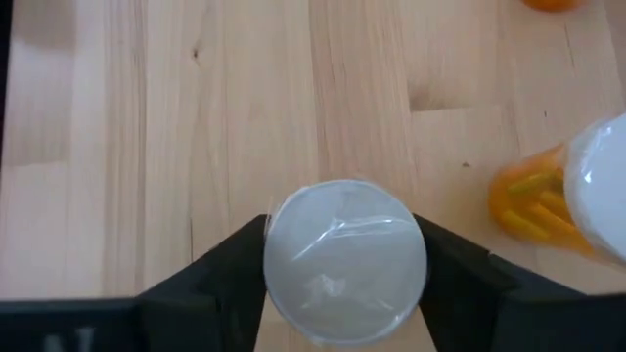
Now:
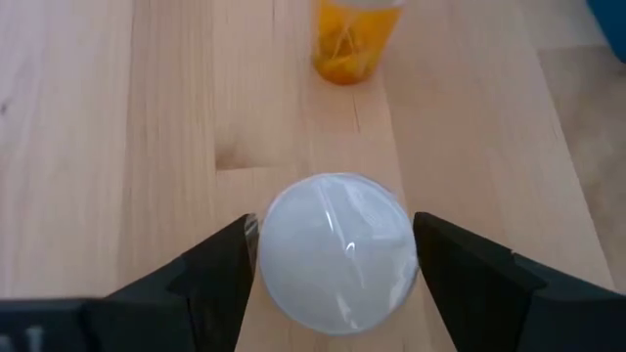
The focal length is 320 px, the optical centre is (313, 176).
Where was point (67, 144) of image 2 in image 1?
[258, 85]
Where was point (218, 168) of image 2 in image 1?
[413, 109]
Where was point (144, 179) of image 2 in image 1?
[337, 120]
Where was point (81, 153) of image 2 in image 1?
[272, 94]
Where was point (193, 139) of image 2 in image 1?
[383, 78]
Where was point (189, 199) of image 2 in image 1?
[385, 141]
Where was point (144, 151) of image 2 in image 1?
[334, 91]
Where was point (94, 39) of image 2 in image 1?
out of view
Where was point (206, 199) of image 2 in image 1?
[403, 141]
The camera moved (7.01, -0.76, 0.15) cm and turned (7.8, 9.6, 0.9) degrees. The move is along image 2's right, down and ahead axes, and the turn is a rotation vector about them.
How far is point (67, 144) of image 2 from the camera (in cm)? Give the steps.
Same point in image 1: (258, 85)
Lens distortion: small
Without the rotation = (258, 85) rotated by (-7.8, -9.6, -0.9) degrees = (202, 129)
Shift in x = 202 - 67 = 135 px
Pixels from centre = 202 - 313 = -111 px
Depth = (focal length * move right - pixels from centre * move ahead) / shift = (320 * 7.01 - (-111) * 0.15) / 135 = (2243.2 - (-16.65)) / 135 = 2259.85 / 135 = 16.7 cm
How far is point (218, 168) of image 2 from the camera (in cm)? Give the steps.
Same point in image 1: (413, 109)
Lens distortion: small
Without the rotation = (413, 109) rotated by (-7.8, -9.6, -0.9) degrees = (355, 154)
Shift in x = 355 - 218 = 137 px
Pixels from centre = 355 - 313 = 42 px
Depth = (focal length * move right - pixels from centre * move ahead) / shift = (320 * 7.01 - 42 * 0.15) / 137 = (2243.2 - 6.3) / 137 = 2236.9 / 137 = 16.3 cm
